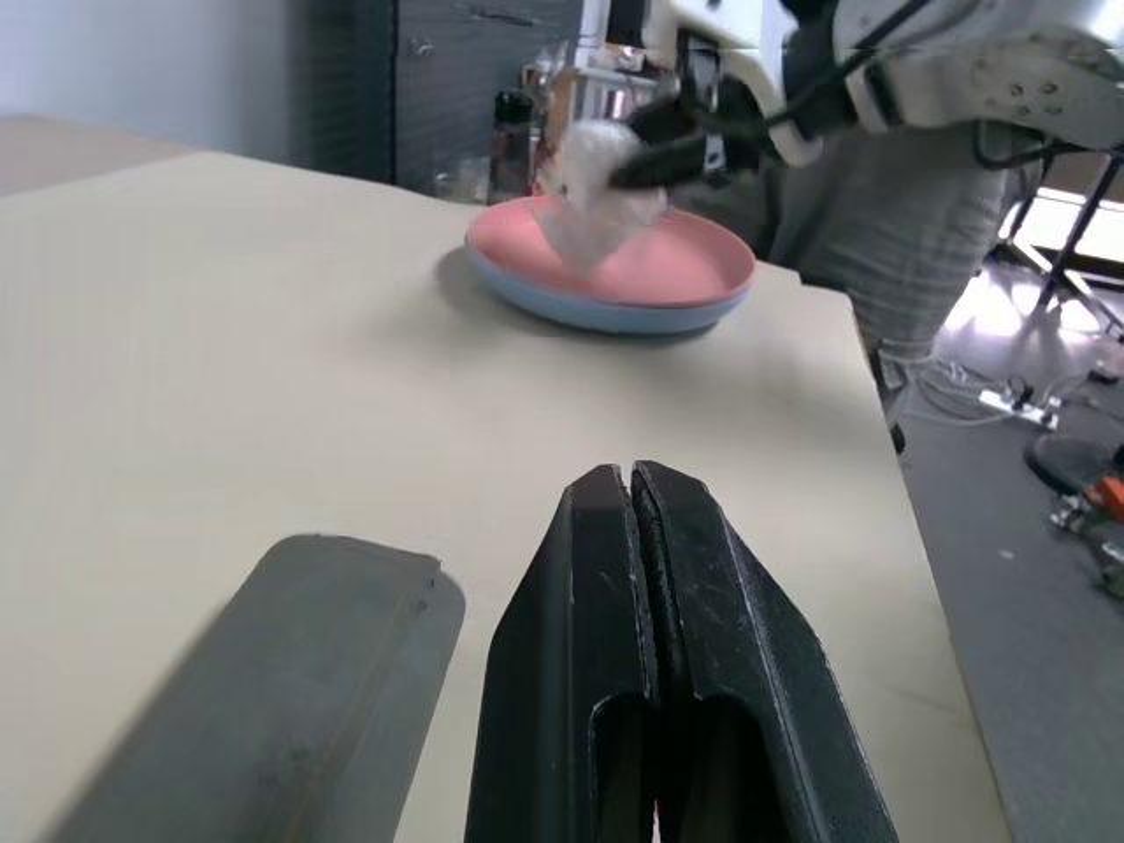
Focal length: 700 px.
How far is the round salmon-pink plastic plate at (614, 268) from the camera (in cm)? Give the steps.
Actual size ≈ 18.5 cm
Edges: (469, 254), (749, 282)
Size in pixels = √((749 − 469)² + (282 − 254)²) = 281 px
Distance from the camera = focal length × actual size ÷ size in pixels = 700 × 18.5 ÷ 281 = 46.1 cm
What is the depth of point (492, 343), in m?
0.379
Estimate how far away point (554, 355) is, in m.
0.376
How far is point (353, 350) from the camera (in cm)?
35.1
